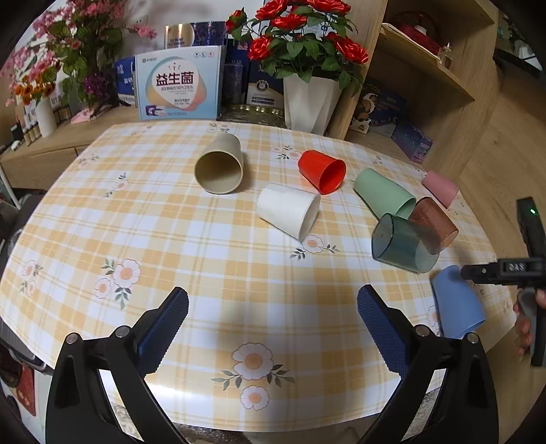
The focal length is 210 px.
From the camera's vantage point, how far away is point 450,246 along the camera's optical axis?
0.336 m

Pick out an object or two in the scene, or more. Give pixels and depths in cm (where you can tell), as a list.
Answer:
- yellow plaid tablecloth [205, 246]: 24.8 cm
- blue cup [457, 304]

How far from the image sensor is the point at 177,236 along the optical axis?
9.86 inches

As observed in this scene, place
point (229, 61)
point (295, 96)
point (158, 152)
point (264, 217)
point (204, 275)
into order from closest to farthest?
point (204, 275) → point (264, 217) → point (158, 152) → point (295, 96) → point (229, 61)

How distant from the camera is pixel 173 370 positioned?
14.9cm

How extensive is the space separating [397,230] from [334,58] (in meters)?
0.385

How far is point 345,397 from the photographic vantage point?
6.02 inches

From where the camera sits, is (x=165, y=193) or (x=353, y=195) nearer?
(x=165, y=193)

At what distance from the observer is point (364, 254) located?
28.2 centimetres

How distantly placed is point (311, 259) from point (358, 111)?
2.145 ft

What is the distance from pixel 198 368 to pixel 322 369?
0.404ft

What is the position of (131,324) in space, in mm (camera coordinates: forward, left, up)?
(166, 147, -102)

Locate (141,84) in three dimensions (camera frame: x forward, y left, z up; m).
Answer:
(0.439, 0.401, 0.439)

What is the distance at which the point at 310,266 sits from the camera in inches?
10.05

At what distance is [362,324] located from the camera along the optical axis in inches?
8.34

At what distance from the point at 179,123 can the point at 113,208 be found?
32.5 cm

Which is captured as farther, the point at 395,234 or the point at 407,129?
the point at 407,129

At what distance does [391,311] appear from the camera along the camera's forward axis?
3.14 inches
